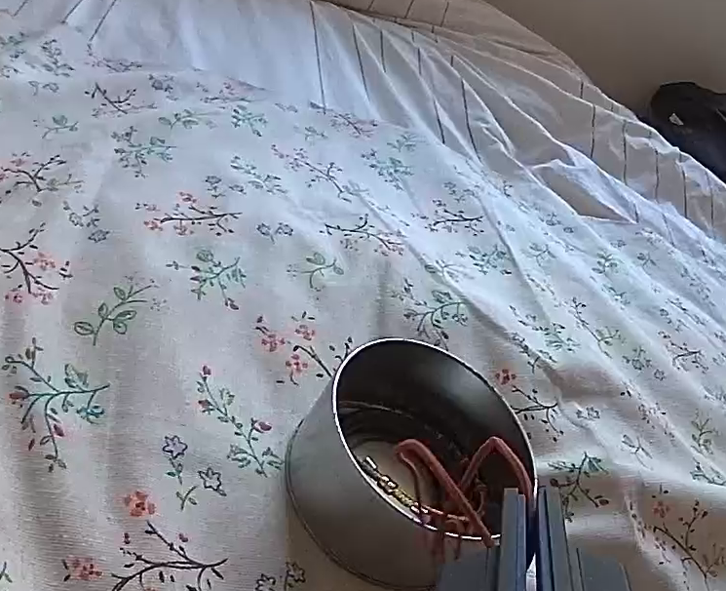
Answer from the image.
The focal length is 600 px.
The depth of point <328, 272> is 34.5 centimeters.
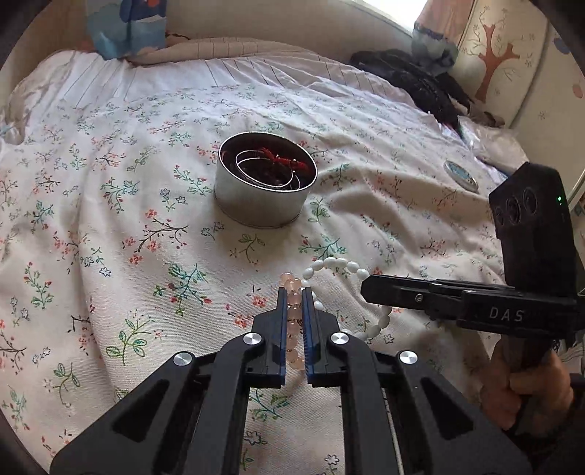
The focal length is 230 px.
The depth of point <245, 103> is 37.0 centimeters.
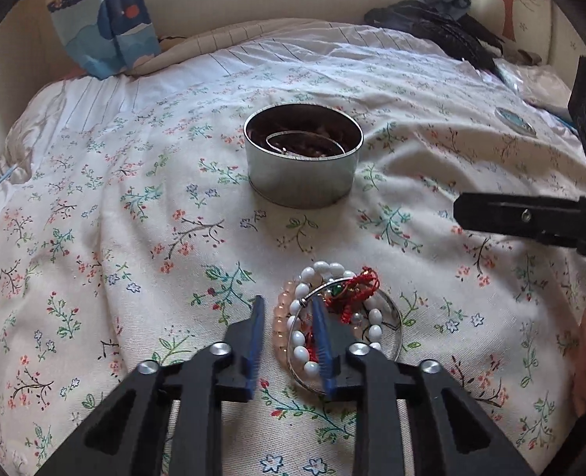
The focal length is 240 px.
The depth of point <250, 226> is 17.4 centimeters.
